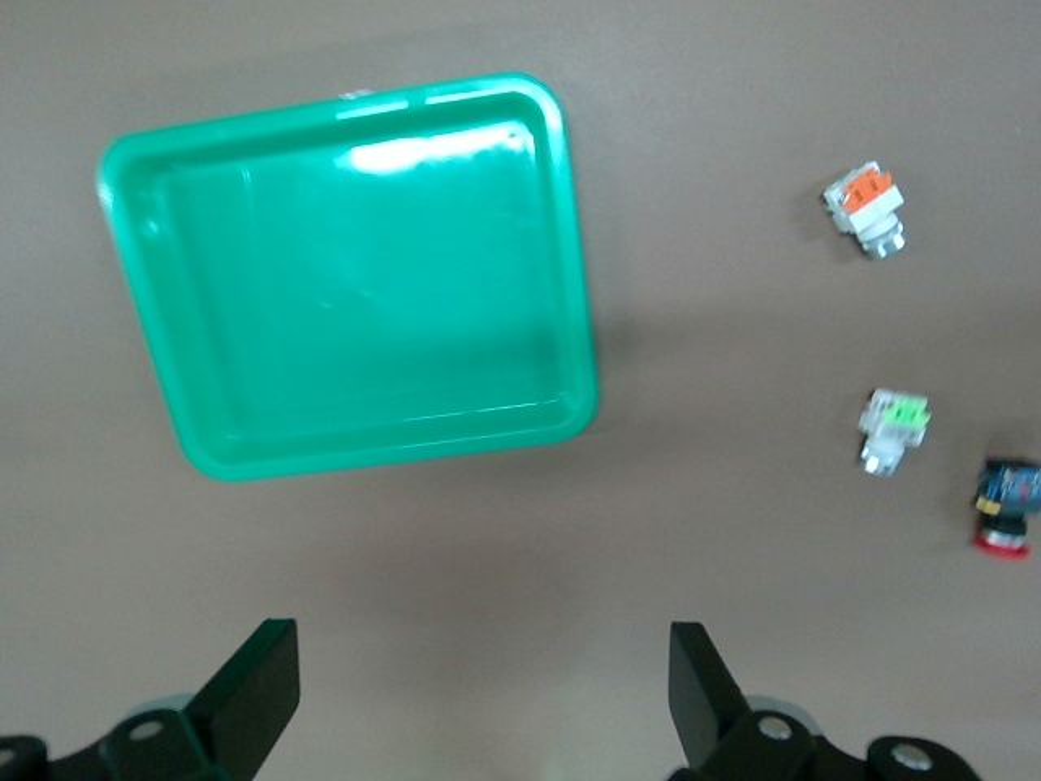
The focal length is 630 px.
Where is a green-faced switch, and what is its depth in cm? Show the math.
Location: (893, 430)
Endpoints: (882, 474), (899, 393)
Apparent size = sqrt((899 - 882)^2 + (474 - 393)^2) = 83 px
True size ≈ 6.7 cm
Depth = focal length * true size / apparent size = 630 * 6.7 / 83 = 50.9 cm
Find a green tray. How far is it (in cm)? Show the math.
Location: (561, 275)
Endpoints: (138, 315), (580, 250)
Apparent size = sqrt((580 - 138)^2 + (315 - 250)^2) = 447 px
True size ≈ 33.1 cm
Depth = focal length * true size / apparent size = 630 * 33.1 / 447 = 46.7 cm
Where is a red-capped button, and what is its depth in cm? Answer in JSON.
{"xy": [1004, 506], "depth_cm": 49.5}
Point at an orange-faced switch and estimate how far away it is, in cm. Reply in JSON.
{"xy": [864, 209], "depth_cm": 43.7}
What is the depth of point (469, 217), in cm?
46.7
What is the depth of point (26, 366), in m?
0.511
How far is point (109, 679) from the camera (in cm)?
60.0
